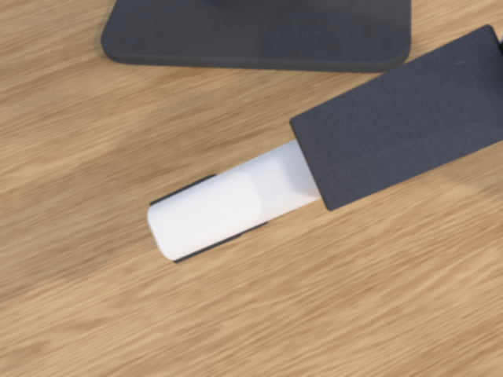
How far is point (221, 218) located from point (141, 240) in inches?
6.24

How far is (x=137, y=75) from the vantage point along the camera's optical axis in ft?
1.425

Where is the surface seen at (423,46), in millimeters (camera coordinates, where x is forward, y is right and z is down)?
(427, 118, -97)

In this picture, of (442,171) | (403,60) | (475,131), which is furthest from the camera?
(403,60)

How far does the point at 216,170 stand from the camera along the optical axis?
1.234 feet

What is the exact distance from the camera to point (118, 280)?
13.19 inches

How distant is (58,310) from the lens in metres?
0.327

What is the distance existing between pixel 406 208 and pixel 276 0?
0.187 metres

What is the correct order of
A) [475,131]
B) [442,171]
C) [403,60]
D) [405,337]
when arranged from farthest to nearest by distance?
1. [403,60]
2. [442,171]
3. [405,337]
4. [475,131]

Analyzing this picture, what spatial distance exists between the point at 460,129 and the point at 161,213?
0.099m

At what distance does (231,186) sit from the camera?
0.653ft

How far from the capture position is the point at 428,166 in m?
0.169

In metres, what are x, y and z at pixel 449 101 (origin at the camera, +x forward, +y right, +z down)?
(0.165, 0.053, -0.023)

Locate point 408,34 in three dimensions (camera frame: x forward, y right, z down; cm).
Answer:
(42.1, 10.6, -10.4)

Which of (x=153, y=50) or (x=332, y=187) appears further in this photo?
(x=153, y=50)

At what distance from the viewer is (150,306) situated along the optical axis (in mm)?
324

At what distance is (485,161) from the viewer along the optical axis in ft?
1.189

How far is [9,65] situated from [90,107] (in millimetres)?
84

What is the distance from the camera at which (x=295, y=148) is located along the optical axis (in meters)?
0.192

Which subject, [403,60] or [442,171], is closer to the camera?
[442,171]

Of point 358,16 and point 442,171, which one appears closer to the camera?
point 442,171

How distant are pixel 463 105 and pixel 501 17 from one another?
12.38 inches

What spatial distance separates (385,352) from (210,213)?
0.142m
